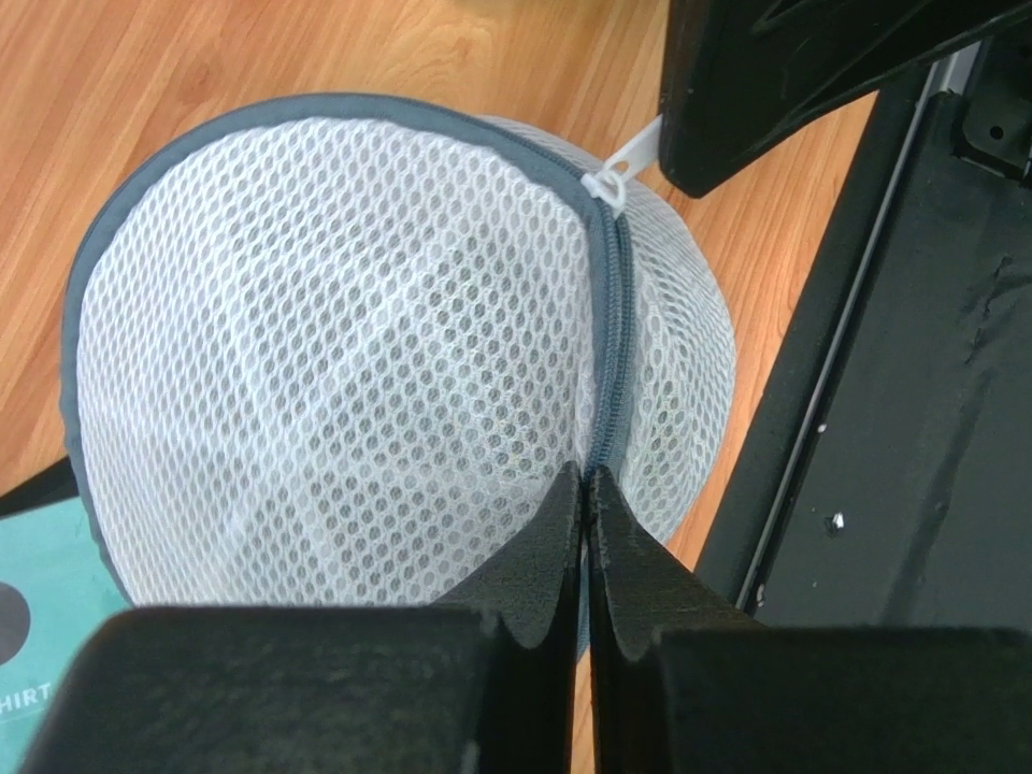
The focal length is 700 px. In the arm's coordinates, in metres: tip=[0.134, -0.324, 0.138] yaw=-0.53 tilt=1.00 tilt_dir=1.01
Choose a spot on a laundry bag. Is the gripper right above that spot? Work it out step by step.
Laundry bag: pixel (377, 324)
Going straight down, the gripper lands at: (572, 480)
Offset right in the image ≈ -0.045 m
Offset up in the image ≈ 0.033 m
Image right, in the arm's axes = (cos(yaw), sin(yaw)) = (cos(-0.53), sin(-0.53)) = (0.863, -0.506)
Image up, in the arm's axes = (-sin(yaw), cos(yaw)) = (0.506, 0.863)
Move = offset right × image right + offset up × image up = -0.045 × (0.863, -0.506) + 0.033 × (0.506, 0.863) = (-0.022, 0.051) m
Target = tip + move = (0.134, -0.324) + (-0.022, 0.051) = (0.112, -0.273) m
Length of the move = √((-0.022)² + 0.051²) = 0.056 m
Lined up (within 0.02 m)? 0.056 ≥ 0.02, so no
